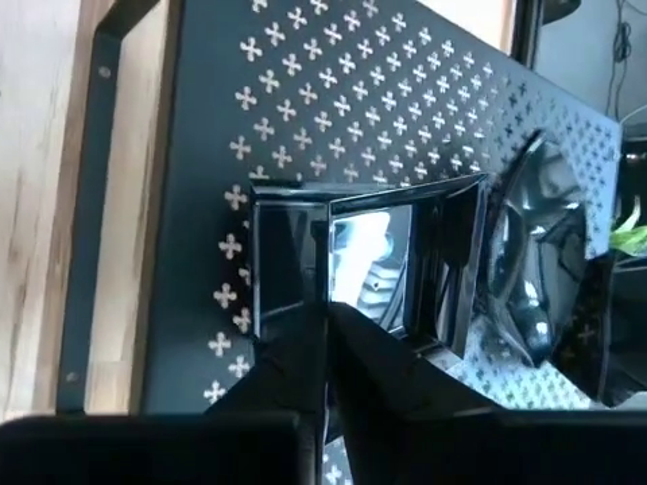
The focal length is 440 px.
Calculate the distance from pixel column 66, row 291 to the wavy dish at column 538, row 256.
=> 24.2 cm
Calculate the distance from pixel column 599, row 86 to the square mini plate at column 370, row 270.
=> 314.4 cm
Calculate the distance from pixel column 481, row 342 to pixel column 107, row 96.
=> 23.5 cm
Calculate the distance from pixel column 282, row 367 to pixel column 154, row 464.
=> 3.6 cm
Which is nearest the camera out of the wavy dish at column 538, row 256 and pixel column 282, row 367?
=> pixel column 282, row 367
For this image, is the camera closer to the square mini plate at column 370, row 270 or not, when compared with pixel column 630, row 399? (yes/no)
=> yes
